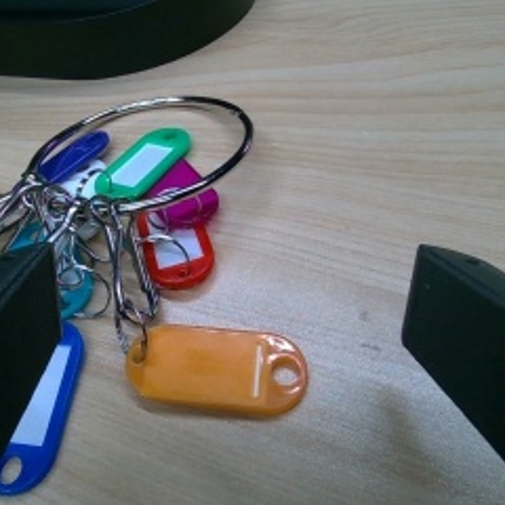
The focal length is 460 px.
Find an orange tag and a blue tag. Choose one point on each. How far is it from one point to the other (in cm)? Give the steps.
Orange tag: pixel (217, 369), depth ≈ 11.9 cm
Blue tag: pixel (34, 447), depth ≈ 11.7 cm
Offset in the image plane ≈ 5.1 cm
Depth offset = 11.9 − 11.7 = 0.2 cm
Straight-line distance = √(offset in the image plane² + depth offset²) = √(5.1² + 0.2²) = 5.1 cm
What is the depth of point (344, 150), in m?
0.166
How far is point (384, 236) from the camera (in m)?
0.140
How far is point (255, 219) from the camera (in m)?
0.154
